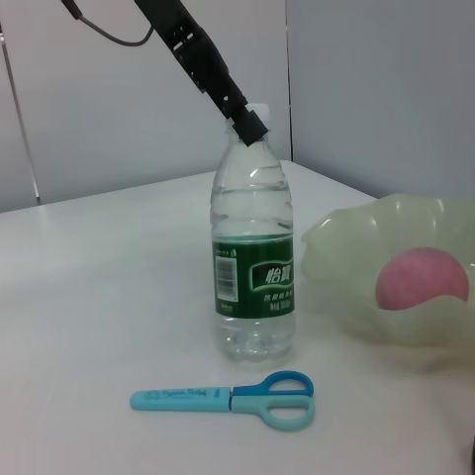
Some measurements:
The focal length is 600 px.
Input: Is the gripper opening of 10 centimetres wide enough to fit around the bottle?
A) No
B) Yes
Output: B
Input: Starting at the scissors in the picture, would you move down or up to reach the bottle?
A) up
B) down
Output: A
